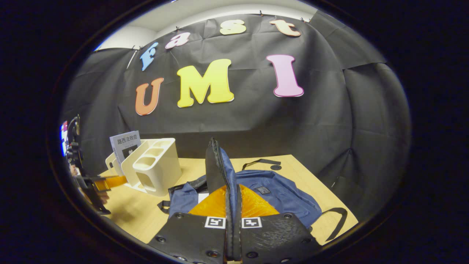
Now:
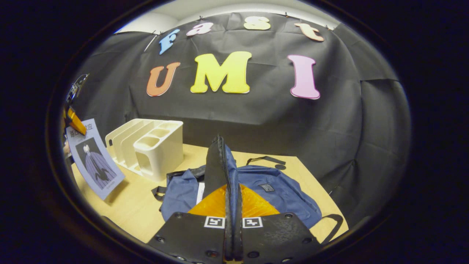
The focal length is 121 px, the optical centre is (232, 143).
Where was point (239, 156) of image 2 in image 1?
[234, 162]
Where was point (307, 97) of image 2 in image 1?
[291, 95]
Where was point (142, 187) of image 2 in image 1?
[148, 203]
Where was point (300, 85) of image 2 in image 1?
[282, 85]
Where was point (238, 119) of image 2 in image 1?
[227, 127]
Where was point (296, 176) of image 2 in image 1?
[293, 174]
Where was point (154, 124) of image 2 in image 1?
[149, 143]
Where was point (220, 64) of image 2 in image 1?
[201, 75]
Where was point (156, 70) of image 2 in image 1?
[141, 88]
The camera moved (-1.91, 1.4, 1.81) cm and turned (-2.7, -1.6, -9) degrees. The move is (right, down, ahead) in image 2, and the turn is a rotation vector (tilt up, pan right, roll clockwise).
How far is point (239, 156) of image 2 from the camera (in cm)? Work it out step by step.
In image 1: (234, 162)
Lens distortion: small
With the camera's turn undone = (234, 162) rotated by (2.7, 1.6, 9) degrees = (235, 157)
Parallax in x = 235 - 239 = -4 px, too small to triangulate
Depth: about 63.1 cm
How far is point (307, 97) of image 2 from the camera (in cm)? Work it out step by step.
In image 1: (291, 95)
Lens distortion: too large to triangulate
Depth: about 46.6 cm
